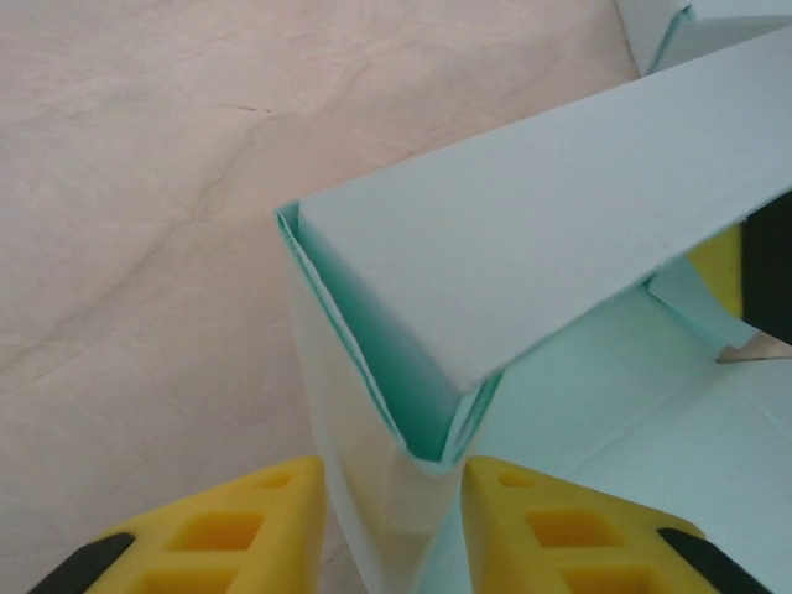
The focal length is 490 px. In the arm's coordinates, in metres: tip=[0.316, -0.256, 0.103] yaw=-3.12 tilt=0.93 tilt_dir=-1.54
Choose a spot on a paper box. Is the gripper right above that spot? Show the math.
Paper box: at (468, 277)
Spot straight below the gripper: (393, 511)
Offset right in the image ≈ 0.010 m
Offset up in the image ≈ 0.021 m
Image right, in the arm's axes = (cos(yaw), sin(yaw)) = (cos(-3.12), sin(-3.12)) = (-1.000, -0.022)
Image up, in the arm's axes = (-sin(yaw), cos(yaw)) = (0.022, -1.000)
Move = offset right · image right + offset up · image up = 0.010 · (-1.000, -0.022) + 0.021 · (0.022, -1.000) = (-0.010, -0.021) m
Goal = tip + move = (0.316, -0.256) + (-0.010, -0.021) = (0.306, -0.277) m
Distance to move = √((-0.010)² + (-0.021)²) = 0.023 m
Lined up (within 0.02 m)? 0.023 ≥ 0.02, so no
